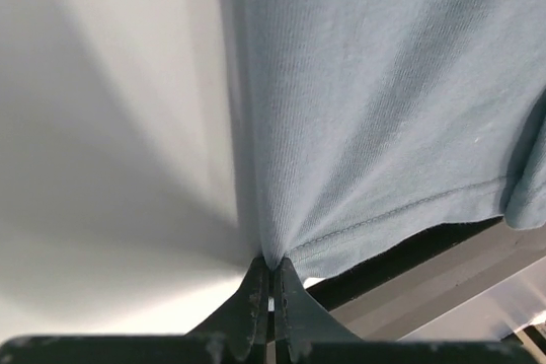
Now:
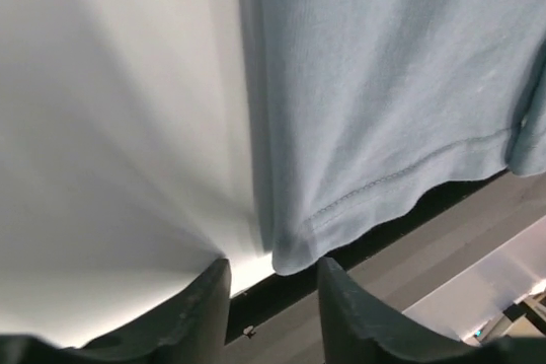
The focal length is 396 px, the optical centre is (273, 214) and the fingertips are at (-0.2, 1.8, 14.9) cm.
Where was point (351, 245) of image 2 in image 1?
[333, 278]
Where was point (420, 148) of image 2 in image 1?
[411, 193]
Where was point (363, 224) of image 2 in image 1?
[346, 261]
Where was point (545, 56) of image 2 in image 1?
[543, 114]
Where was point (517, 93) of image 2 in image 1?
[516, 144]
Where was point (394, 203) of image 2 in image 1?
[379, 242]
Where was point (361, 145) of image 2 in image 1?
[347, 192]
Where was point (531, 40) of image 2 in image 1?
[530, 95]
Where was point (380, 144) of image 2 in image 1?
[367, 189]
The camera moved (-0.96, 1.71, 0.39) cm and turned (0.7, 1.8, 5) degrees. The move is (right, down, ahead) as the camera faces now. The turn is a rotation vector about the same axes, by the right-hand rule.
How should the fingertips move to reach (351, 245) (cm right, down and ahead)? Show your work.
Match in image 1: (333, 278)
Lens distortion: small
Corrected for the turn = (333, 278) rotated by (-0.7, -1.8, -5) degrees = (326, 278)
Parallax in y = 278 - 245 = 33 px
Pixels from centre = 278 - 214 = 64 px
Depth = (focal length × move down - pixels from centre × move ahead) / parallax = (396 × 1.71 - 64 × 0.39) / 33 = (677.16 - 24.96) / 33 = 652.2 / 33 = 19.8 cm
Right of the camera = (x - centre x) × depth / focal length = (351 - 273) × 19.8 / 396 = 3.9 cm
Down from the camera = (y - centre y) × depth / focal length = (245 - 214) × 19.8 / 396 = 1.6 cm
From the fingertips = (right, down, depth) - fingertips = (3.9, 1.6, 19.8) - (-0.2, 1.8, 14.9) = (4.1, -0.2, 4.9) cm
Is that point where the fingertips would close? no
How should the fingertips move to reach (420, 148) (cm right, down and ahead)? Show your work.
Match in image 1: (411, 193)
Lens distortion: small
Corrected for the turn = (411, 193) rotated by (-0.7, -1.8, -5) degrees = (395, 187)
Parallax in y = 187 - 148 = 39 px
Pixels from centre = 187 - 214 = -27 px
Depth = (focal length × move down - pixels from centre × move ahead) / parallax = (396 × 1.71 - (-27) × 0.39) / 39 = (677.16 - (-10.53)) / 39 = 687.69 / 39 = 17.6 cm
Right of the camera = (x - centre x) × depth / focal length = (420 - 273) × 17.6 / 396 = 6.5 cm
Down from the camera = (y - centre y) × depth / focal length = (148 - 214) × 17.6 / 396 = -2.9 cm
From the fingertips = (right, down, depth) - fingertips = (6.5, -2.9, 17.6) - (-0.2, 1.8, 14.9) = (6.7, -4.7, 2.7) cm
Is that point where the fingertips would close? no
